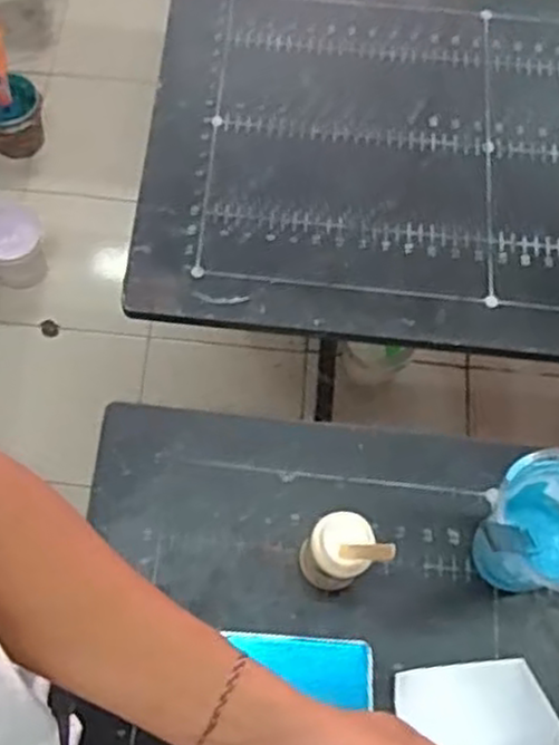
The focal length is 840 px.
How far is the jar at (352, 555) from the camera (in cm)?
56.3
